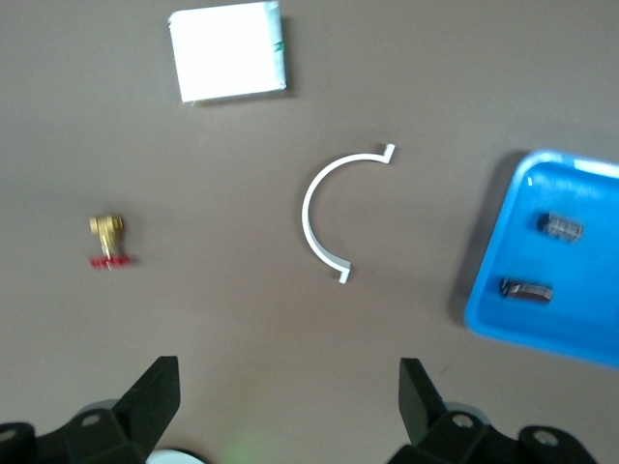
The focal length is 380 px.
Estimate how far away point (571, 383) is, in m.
0.58
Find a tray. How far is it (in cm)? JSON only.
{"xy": [573, 188], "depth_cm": 50.5}
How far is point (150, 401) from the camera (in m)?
0.12
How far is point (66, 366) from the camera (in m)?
0.61
